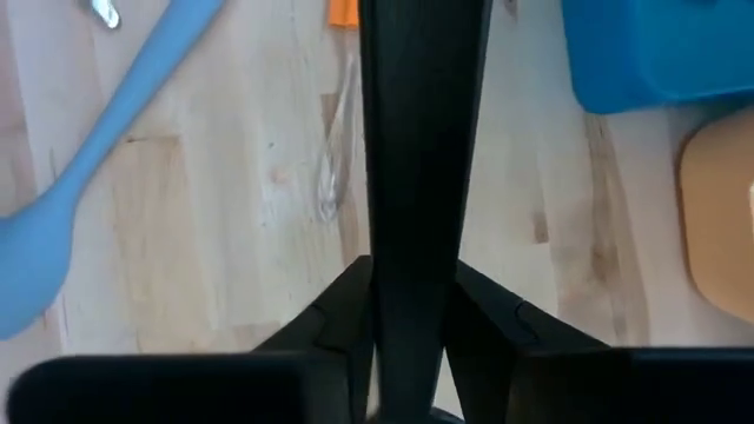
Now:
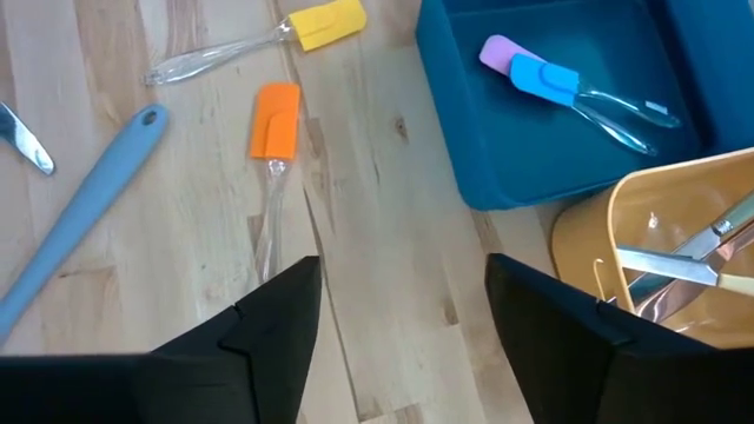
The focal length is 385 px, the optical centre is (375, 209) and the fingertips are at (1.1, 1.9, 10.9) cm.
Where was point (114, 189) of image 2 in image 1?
[183, 44]
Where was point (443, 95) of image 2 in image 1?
out of view
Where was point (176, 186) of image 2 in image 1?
[245, 51]
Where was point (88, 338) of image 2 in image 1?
[155, 206]
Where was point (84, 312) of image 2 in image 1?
[151, 180]
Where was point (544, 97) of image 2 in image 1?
out of view
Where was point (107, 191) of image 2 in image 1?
[176, 45]
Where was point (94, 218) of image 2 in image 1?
[163, 75]
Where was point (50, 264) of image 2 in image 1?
[120, 120]
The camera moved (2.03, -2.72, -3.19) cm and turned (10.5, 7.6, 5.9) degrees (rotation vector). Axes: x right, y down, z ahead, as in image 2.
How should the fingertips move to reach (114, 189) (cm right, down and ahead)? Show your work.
In image 1: (183, 44)
Lens distortion: small
Corrected for the turn = (183, 44) rotated by (-10.5, -7.6, -5.9) degrees = (115, 136)
Disparity in y = 136 - 189 = -53 px
Pixels from centre = 136 - 209 = -73 px
Depth = (focal length * move down - pixels from centre * move ahead) / disparity = (385 * (-2.72) - (-73) * (-3.19)) / (-53) = (-1047.2 - 232.87) / (-53) = -1280.07 / (-53) = 24.2 cm
Right of the camera: about -16.6 cm
Down from the camera: about -1.3 cm
Offset = (right, down, depth) - fingertips = (-16.6, -1.3, 24.2) - (1.1, 1.9, 10.9) = (-17.7, -3.2, 13.3) cm
If I closed now, would that point be between the fingertips? no
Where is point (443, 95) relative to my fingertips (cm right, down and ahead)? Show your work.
In image 1: out of view, so can't triangulate
Depth: about 28.3 cm
Right of the camera = (x - centre x) * depth / focal length = (443 - 375) * 28.3 / 385 = 5.0 cm
Down from the camera = (y - centre y) * depth / focal length = (95 - 209) * 28.3 / 385 = -8.4 cm
Offset = (right, down, depth) - fingertips = (5.0, -8.4, 28.3) - (1.1, 1.9, 10.9) = (3.9, -10.3, 17.4) cm
If I closed now, would that point be between the fingertips? no
